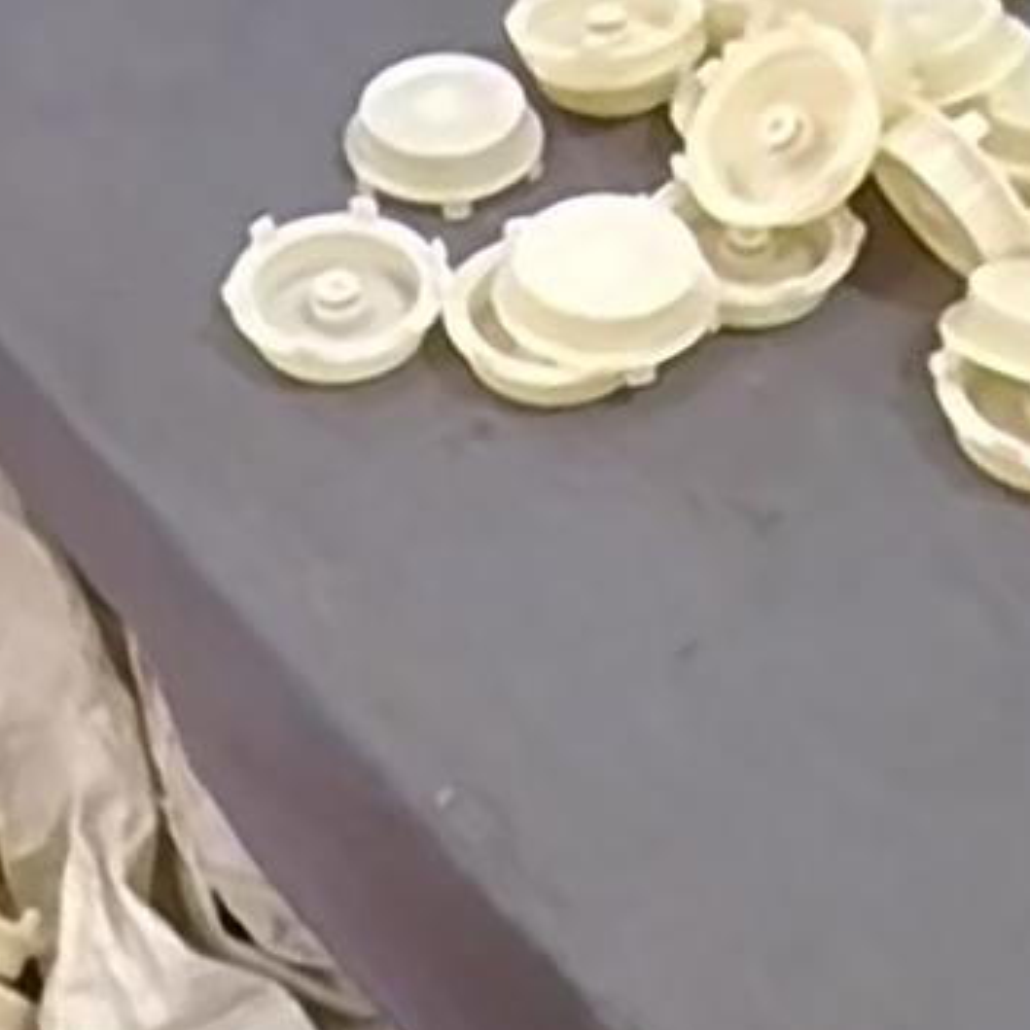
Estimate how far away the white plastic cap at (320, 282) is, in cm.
54.8
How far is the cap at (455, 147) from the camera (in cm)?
59.3
